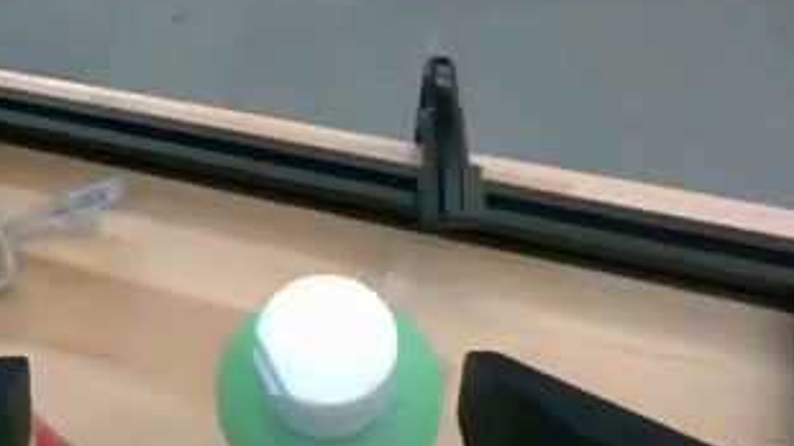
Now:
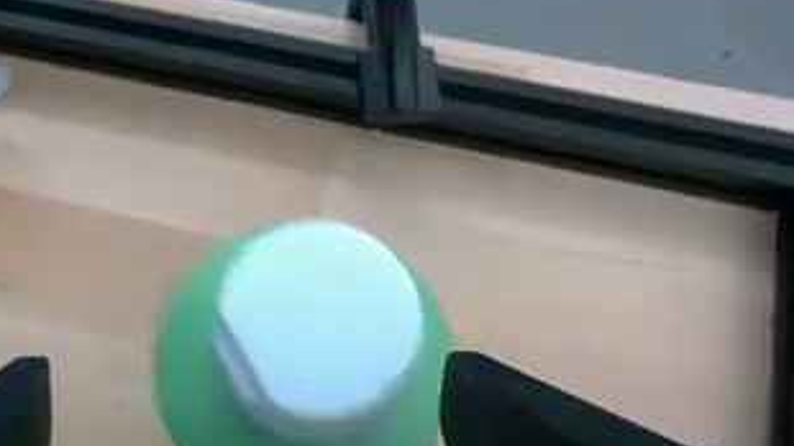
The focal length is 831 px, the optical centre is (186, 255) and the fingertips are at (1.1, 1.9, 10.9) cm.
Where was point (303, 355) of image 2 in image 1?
[314, 360]
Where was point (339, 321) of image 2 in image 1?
[340, 339]
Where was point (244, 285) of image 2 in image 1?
[275, 313]
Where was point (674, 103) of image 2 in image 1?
[705, 216]
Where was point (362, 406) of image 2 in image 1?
[356, 398]
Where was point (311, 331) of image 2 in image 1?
[320, 345]
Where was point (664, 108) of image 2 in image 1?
[693, 220]
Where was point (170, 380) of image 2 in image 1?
[228, 406]
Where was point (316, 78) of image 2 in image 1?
[380, 189]
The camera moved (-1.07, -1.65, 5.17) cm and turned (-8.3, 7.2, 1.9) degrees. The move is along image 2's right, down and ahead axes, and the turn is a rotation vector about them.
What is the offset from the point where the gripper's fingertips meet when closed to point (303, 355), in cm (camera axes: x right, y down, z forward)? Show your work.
In image 1: (314, 360)
Lens distortion: small
With the camera's turn undone = (314, 360) rotated by (8.3, -7.2, -1.9) degrees = (209, 236)
Parallax in y = 236 - 355 = -119 px
Pixels from centre = 236 - 255 = -19 px
Depth = (focal length * move down - pixels from centre * move ahead) / parallax = (831 * (-1.65) - (-19) * 5.17) / (-119) = (-1371.15 - (-98.23)) / (-119) = -1272.92 / (-119) = 10.7 cm
Right of the camera = (x - centre x) * depth / focal length = (303 - 186) * 10.7 / 831 = 1.5 cm
Down from the camera = (y - centre y) * depth / focal length = (355 - 255) * 10.7 / 831 = 1.3 cm
From the fingertips = (right, down, depth) - fingertips = (1.5, 1.3, 10.7) - (1.1, 1.9, 10.9) = (0.4, -0.6, -0.2) cm
Between the fingers? yes
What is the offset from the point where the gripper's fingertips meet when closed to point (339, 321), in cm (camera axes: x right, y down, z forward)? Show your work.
In image 1: (340, 339)
Lens distortion: small
With the camera's turn undone = (340, 339) rotated by (8.3, -7.2, -1.9) degrees = (234, 214)
Parallax in y = 214 - 321 = -107 px
Pixels from centre = 214 - 255 = -41 px
Depth = (focal length * move down - pixels from centre * move ahead) / parallax = (831 * (-1.65) - (-41) * 5.17) / (-107) = (-1371.15 - (-211.97)) / (-107) = -1159.18 / (-107) = 10.8 cm
Right of the camera = (x - centre x) * depth / focal length = (339 - 186) * 10.8 / 831 = 2.0 cm
Down from the camera = (y - centre y) * depth / focal length = (321 - 255) * 10.8 / 831 = 0.9 cm
From the fingertips = (right, down, depth) - fingertips = (2.0, 0.9, 10.8) - (1.1, 1.9, 10.9) = (0.9, -1.0, -0.1) cm
Between the fingers? yes
